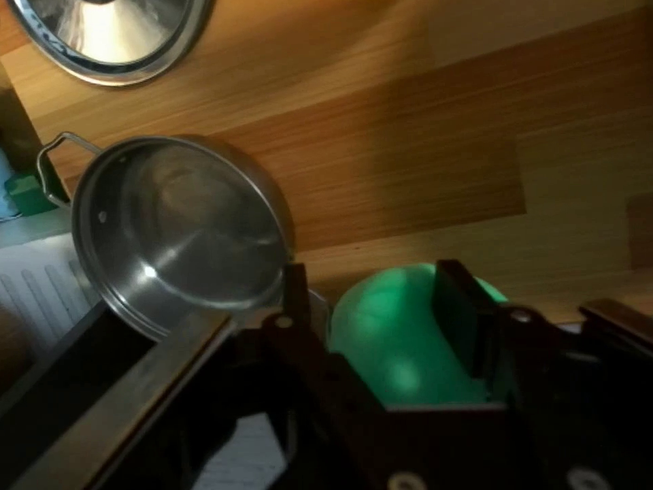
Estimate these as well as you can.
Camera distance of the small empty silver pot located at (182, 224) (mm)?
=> 258mm
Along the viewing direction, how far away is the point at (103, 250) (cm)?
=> 24.3cm
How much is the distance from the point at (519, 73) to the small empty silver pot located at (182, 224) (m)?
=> 0.172m
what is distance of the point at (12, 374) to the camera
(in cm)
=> 28.9cm
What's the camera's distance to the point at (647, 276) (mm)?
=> 224mm
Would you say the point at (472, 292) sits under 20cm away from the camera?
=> Yes
